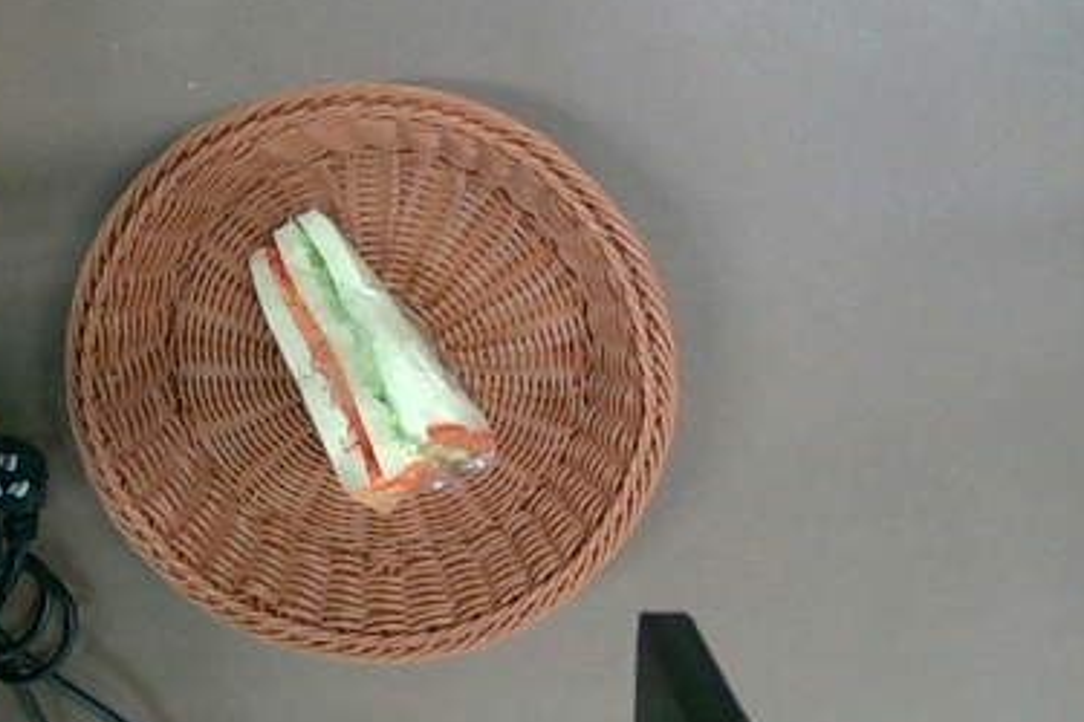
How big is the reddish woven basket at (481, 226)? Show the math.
Real size ≈ 29.4 cm
Opposite edges: (67, 372), (674, 372)
Apparent size = 674 - 67 = 607 px
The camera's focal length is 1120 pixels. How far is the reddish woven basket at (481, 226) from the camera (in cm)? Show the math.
Depth = focal length * real size / apparent size = 1120 * 29.4 / 607 = 54.2 cm
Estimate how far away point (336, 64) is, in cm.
56.4
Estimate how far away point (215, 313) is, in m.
0.581
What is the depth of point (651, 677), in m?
0.141
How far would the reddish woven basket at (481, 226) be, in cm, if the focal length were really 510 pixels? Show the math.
Depth = focal length * real size / apparent size = 510 * 29.4 / 607 = 24.7 cm
